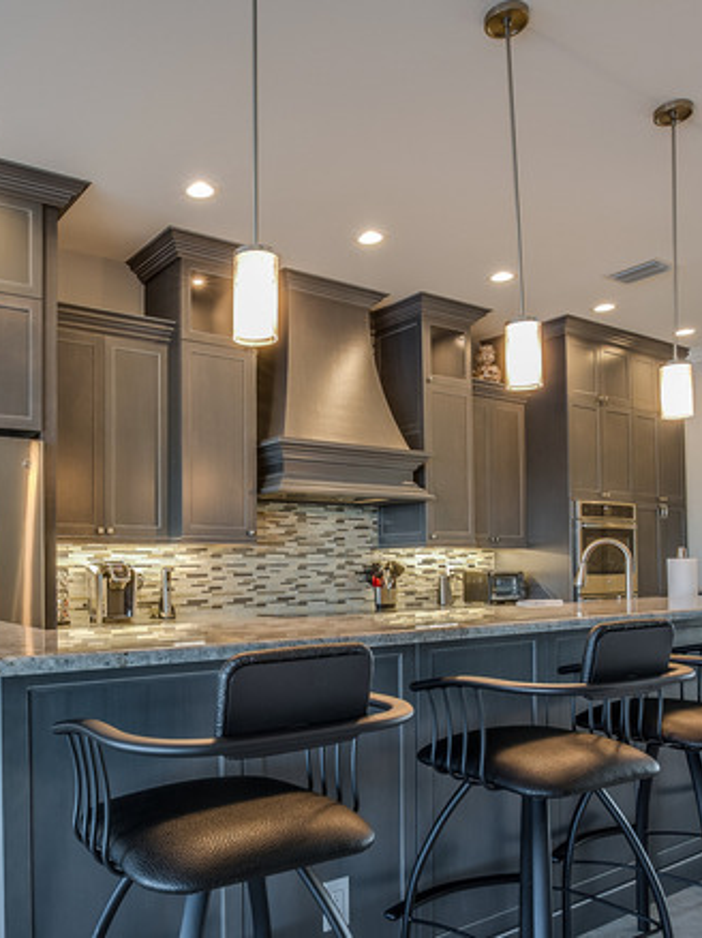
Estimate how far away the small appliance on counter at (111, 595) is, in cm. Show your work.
Edges: (114, 561), (114, 622)
Physical size: about 30.3 cm
Size in pixels = 622 - 561 = 61 px
Focal length: about 850 px
Depth = focal length * physical size / size in pixels = 850 * 30.3 / 61 = 422.2 cm
